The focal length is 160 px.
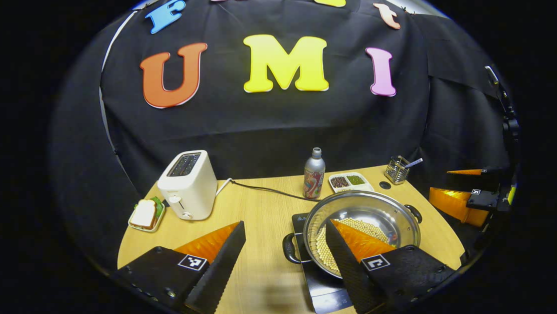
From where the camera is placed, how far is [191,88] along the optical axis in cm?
47.5

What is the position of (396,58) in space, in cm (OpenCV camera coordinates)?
(56.9, -56.1, 48.0)

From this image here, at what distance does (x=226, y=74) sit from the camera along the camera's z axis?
47.6 cm

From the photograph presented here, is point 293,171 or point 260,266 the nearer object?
point 260,266

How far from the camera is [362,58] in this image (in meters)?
0.492

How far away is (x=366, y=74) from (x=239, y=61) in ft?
1.707

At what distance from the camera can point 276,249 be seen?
306 millimetres

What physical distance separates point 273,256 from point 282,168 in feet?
1.340

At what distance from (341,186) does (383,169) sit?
0.286 meters

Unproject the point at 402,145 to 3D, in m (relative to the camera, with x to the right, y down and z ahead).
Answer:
(0.667, -0.072, 0.677)

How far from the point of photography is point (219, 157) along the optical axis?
0.591 m

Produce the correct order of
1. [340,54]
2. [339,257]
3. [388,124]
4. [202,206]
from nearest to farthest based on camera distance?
1. [339,257]
2. [202,206]
3. [340,54]
4. [388,124]

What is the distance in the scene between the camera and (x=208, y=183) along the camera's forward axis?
442 millimetres

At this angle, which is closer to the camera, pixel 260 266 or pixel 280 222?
pixel 260 266

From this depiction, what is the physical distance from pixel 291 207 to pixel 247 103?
0.417 meters

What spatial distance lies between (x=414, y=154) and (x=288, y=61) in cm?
84.9

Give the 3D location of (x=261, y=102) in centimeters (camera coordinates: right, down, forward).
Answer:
(-6.2, -21.9, 53.5)

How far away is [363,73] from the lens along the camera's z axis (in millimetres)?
522

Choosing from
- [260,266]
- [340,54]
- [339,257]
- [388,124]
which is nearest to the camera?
[339,257]

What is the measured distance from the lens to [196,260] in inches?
2.64

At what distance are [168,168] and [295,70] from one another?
546mm

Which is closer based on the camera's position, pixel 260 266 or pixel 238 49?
pixel 260 266

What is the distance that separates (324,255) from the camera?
8.95 inches
